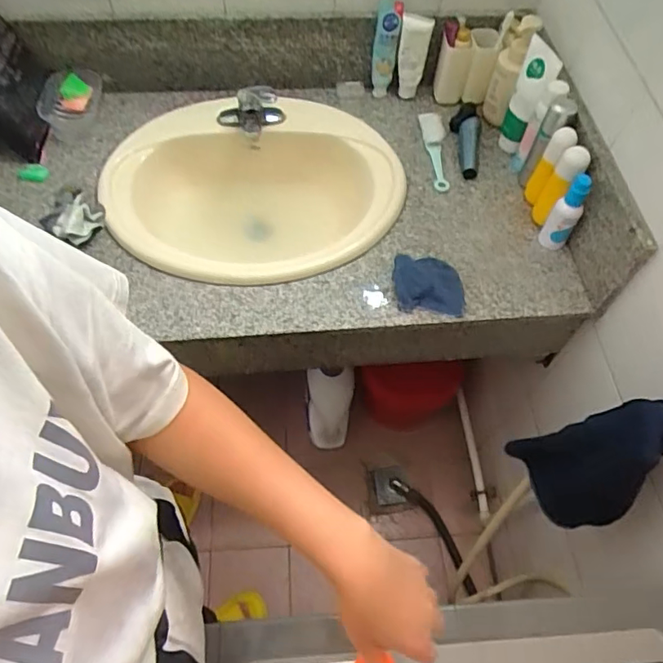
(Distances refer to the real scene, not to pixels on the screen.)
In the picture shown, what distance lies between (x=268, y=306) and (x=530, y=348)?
19.27 inches

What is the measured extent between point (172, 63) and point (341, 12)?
13.97 inches

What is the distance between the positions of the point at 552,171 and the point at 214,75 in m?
0.703

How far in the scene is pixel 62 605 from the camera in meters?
0.278

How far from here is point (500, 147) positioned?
3.559 feet

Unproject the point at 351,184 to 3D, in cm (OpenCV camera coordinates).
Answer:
(3.9, -28.4, 103.3)

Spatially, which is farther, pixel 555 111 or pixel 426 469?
pixel 426 469

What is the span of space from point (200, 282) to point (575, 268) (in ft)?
2.058

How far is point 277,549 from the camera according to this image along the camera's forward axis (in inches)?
56.17

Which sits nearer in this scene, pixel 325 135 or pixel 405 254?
pixel 405 254

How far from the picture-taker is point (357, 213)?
1003mm

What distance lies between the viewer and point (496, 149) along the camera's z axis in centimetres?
108.7

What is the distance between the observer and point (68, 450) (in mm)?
299

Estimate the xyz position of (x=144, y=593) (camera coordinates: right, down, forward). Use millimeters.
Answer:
(-132, 184, 378)

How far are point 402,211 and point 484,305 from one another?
0.775 ft

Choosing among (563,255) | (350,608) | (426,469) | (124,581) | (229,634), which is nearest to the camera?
(124,581)

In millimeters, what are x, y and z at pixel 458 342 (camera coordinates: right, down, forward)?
(221, 19, 932)

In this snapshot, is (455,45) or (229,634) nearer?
(229,634)

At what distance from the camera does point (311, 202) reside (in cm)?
106.5

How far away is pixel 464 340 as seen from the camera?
929mm

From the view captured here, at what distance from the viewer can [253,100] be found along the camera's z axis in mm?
1012

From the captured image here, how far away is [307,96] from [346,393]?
2.496 ft

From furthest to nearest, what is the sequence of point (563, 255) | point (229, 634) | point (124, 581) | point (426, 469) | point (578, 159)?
1. point (426, 469)
2. point (563, 255)
3. point (578, 159)
4. point (229, 634)
5. point (124, 581)
